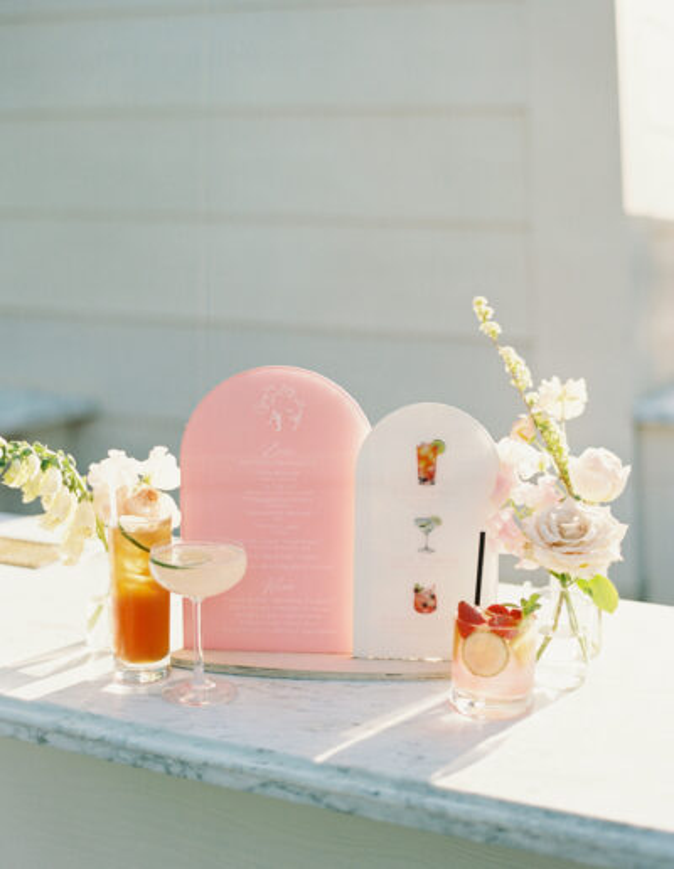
Prompt: Compute the norm of the vector from the pink drink seen at [492, 661] to the pale drink in coupe glass seen at [196, 586]. Say it as you would aloud.
Response: twenty-eight centimetres

Prompt: Is the pink drink seen at [492, 661] in excess of 100 centimetres from the lens?
Response: yep

Prompt: Report the depth value at the flower arrangement seen at [555, 489]. Say it as you would aloud.
Response: one hundred fifty-eight centimetres

